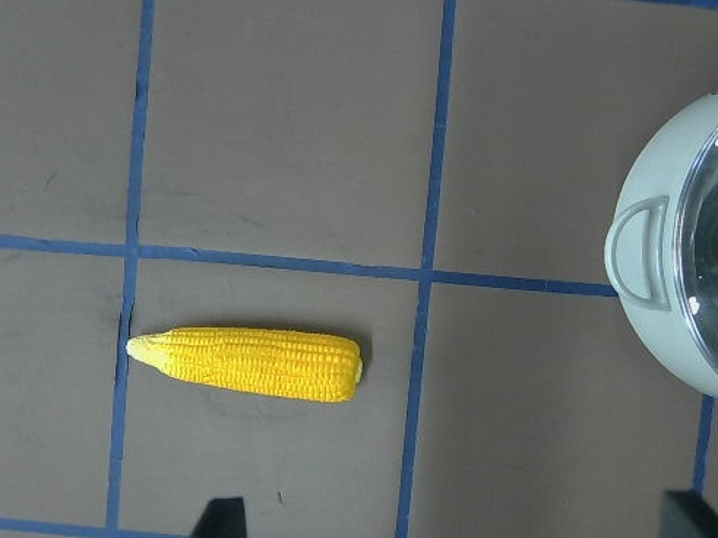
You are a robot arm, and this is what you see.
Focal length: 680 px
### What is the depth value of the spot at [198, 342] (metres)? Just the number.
0.524

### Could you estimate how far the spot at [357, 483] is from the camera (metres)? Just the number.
0.560

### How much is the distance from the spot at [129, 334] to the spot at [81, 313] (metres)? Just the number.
0.043

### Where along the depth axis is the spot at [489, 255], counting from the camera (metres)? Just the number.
0.542

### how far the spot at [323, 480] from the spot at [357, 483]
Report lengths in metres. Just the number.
0.028

